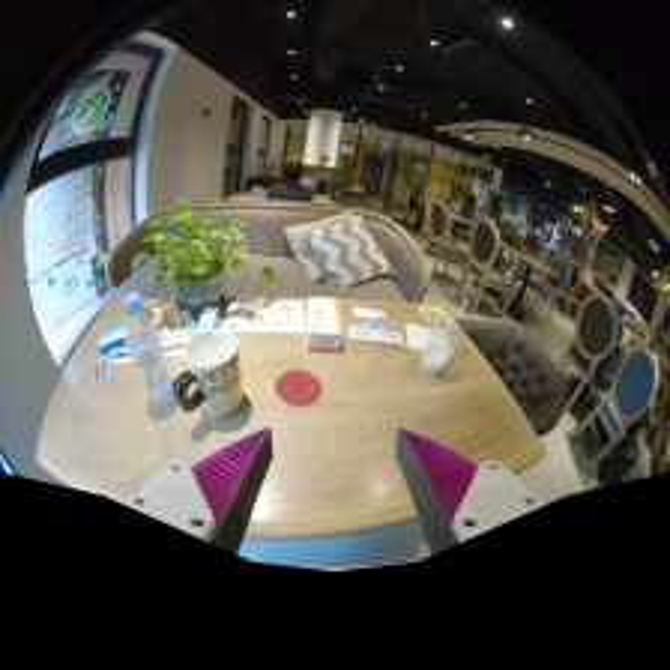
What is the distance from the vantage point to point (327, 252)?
1.341 m

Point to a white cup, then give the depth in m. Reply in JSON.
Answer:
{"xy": [438, 348], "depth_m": 0.545}

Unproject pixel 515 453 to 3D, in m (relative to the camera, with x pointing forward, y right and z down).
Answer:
(0.401, 0.373, 0.249)

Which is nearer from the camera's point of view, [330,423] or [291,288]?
[330,423]

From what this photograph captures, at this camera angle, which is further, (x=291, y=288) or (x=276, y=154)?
(x=276, y=154)

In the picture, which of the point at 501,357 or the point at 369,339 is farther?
the point at 501,357

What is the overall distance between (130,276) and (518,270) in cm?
394.9

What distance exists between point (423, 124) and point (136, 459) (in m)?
6.669

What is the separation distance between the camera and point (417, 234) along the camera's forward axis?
5206 mm

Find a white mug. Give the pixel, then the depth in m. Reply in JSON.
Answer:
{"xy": [213, 372], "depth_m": 0.340}

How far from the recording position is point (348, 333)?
65.8 cm

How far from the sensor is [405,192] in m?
5.468

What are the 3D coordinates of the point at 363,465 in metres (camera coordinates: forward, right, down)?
(0.377, 0.043, 0.209)

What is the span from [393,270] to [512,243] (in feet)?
7.591

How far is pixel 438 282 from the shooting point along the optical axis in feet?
10.117

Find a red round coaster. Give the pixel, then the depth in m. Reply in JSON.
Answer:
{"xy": [297, 387], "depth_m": 0.494}

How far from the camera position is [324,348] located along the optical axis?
591 millimetres

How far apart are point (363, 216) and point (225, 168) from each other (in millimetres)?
2816

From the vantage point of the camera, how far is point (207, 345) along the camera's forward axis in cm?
39.6

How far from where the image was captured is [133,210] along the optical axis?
1296 mm

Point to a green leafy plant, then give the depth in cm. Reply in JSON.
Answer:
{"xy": [195, 252], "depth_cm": 52.2}
